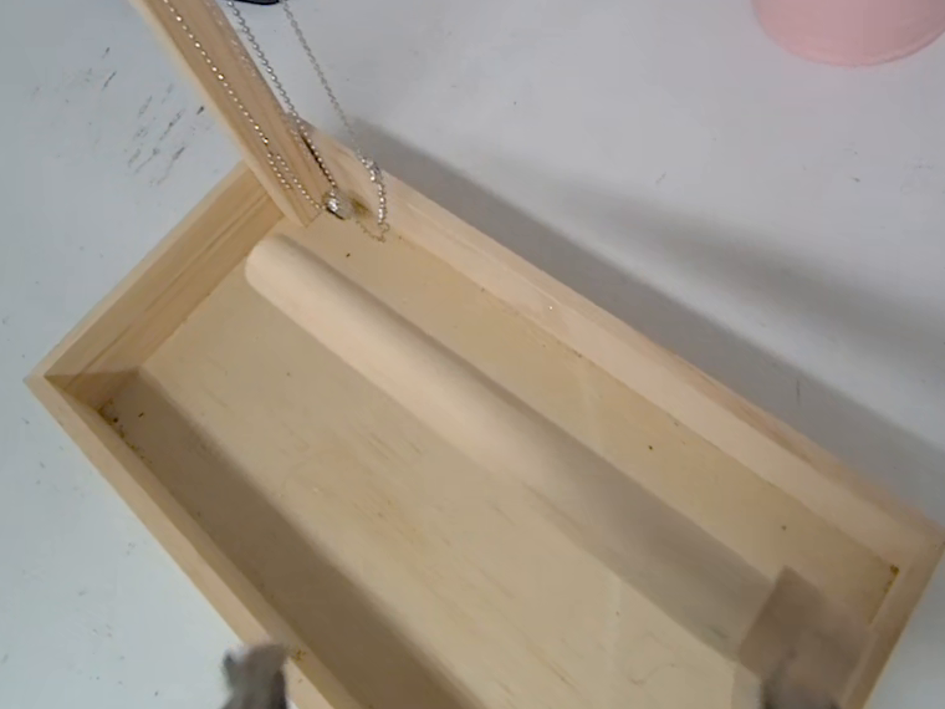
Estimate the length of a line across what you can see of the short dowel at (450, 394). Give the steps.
True size ≈ 12.9 cm
Edge pixels: (254, 248), (756, 624)
Size in pixels = sqrt((756 - 254)^2 + (624 - 248)^2) = 627 px
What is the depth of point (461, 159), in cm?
39.6
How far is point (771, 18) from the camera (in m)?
0.386
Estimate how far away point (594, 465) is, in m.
0.153
